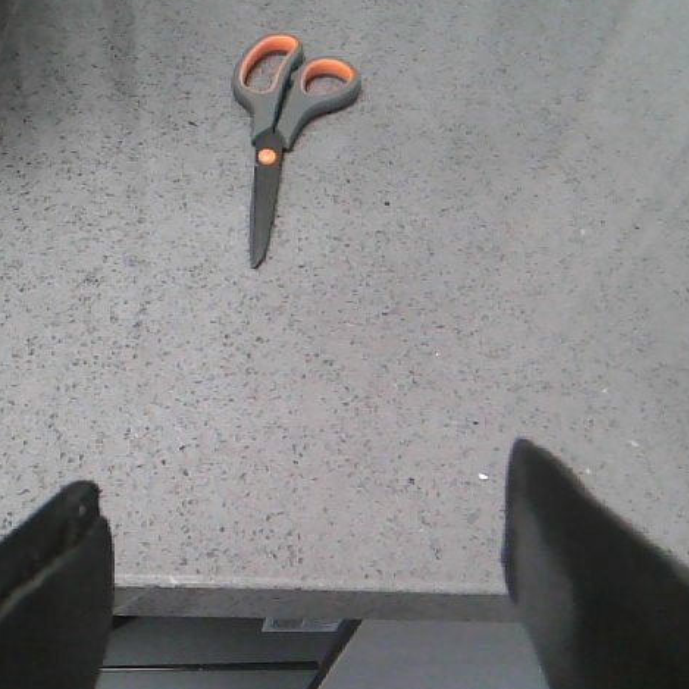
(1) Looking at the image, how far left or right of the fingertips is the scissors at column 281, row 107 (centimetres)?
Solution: 1.6 to the left
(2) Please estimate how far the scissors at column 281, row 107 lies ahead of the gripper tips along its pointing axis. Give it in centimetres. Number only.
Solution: 36.6
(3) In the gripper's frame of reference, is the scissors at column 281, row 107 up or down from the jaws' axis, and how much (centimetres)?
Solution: 4.2 up
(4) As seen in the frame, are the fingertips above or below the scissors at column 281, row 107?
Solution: below
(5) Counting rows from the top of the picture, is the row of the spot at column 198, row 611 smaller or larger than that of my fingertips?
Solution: larger
